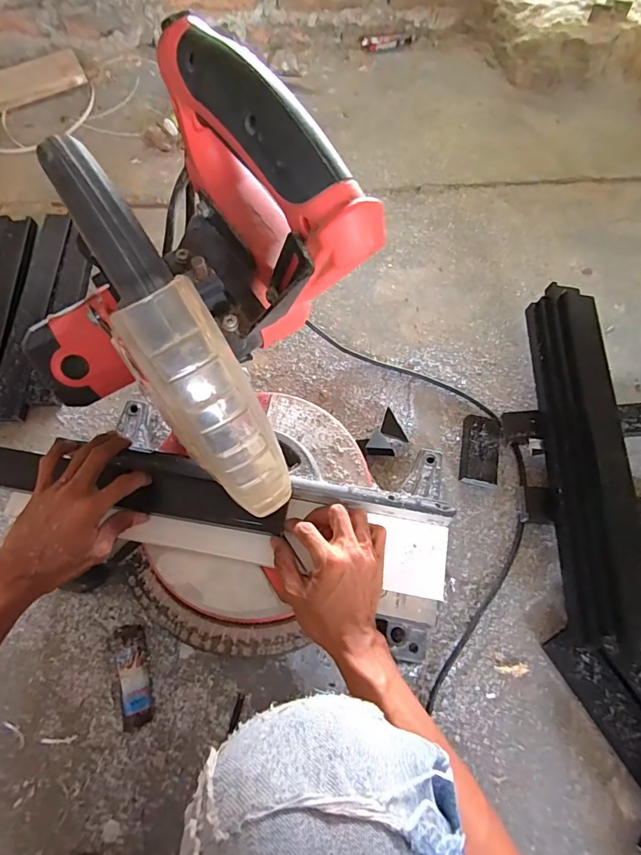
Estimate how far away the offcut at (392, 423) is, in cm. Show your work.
Edge pixels: (387, 408), (407, 442)
Real span ≈ 5.6 cm
Apparent span = √((407 - 387)² + (442 - 408)²) = 39 px
Focal length ≈ 450 px
Depth = focal length × real span / apparent span = 450 × 5.6 / 39 = 64.6 cm
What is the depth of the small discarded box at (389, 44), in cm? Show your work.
Edge pixels: (360, 45), (412, 41)
Real span ≈ 11.4 cm
Apparent span = √((412 - 360)² + (45 - 41)²) = 52 px
Depth = focal length × real span / apparent span = 450 × 11.4 / 52 = 98.7 cm
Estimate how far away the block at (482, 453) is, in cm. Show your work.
Edge pixels: (482, 416), (477, 482)
Real span ≈ 9.1 cm
Apparent span = √((482 - 477)² + (482 - 416)²) = 66 px
Depth = focal length × real span / apparent span = 450 × 9.1 / 66 = 62.0 cm
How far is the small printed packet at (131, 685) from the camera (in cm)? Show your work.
Edge pixels: (125, 625), (138, 729)
Real span ≈ 12.2 cm
Apparent span = √((138 - 125)² + (729 - 625)²) = 105 px
Depth = focal length × real span / apparent span = 450 × 12.2 / 105 = 52.3 cm
